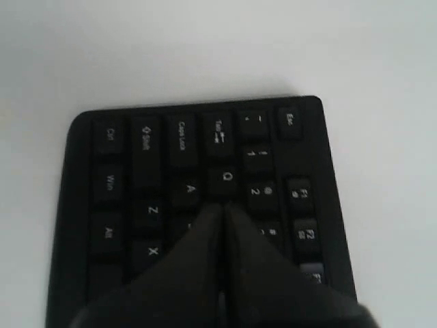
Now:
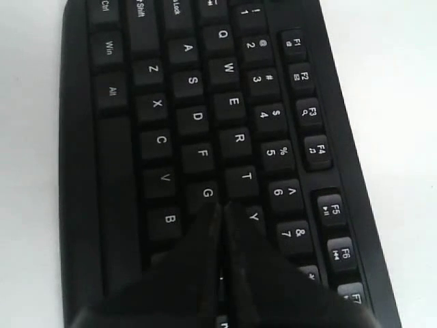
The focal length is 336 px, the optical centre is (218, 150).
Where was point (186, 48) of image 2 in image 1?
[189, 189]
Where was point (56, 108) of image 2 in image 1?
[51, 233]
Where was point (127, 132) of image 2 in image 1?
[118, 282]
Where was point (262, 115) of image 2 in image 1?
hidden
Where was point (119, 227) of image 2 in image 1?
out of view
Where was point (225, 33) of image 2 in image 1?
[230, 176]
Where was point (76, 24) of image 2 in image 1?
[79, 150]
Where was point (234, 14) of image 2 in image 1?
[241, 152]
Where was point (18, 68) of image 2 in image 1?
[18, 186]
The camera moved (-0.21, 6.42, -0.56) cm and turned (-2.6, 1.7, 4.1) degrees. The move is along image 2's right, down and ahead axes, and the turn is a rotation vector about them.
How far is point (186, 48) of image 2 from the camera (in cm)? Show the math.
In image 1: (189, 189)
Lens distortion: small
Without the rotation = (189, 189) rotated by (2.6, -1.7, -4.1) degrees = (181, 176)
Parallax in y = 176 - 48 = 128 px
Pixels from centre = 176 - 150 = 26 px
Depth = (focal length * move down - pixels from centre * move ahead) / parallax = (336 * 6.42 - 26 * (-0.56)) / 128 = (2157.12 - (-14.56)) / 128 = 2171.68 / 128 = 17.0 cm
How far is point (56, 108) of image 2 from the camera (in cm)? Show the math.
In image 1: (51, 233)
Lens distortion: small
Without the rotation = (51, 233) rotated by (2.6, -1.7, -4.1) degrees = (46, 230)
Parallax in y = 230 - 108 = 122 px
Pixels from centre = 230 - 150 = 80 px
Depth = (focal length * move down - pixels from centre * move ahead) / parallax = (336 * 6.42 - 80 * (-0.56)) / 122 = (2157.12 - (-44.8)) / 122 = 2201.92 / 122 = 18.0 cm
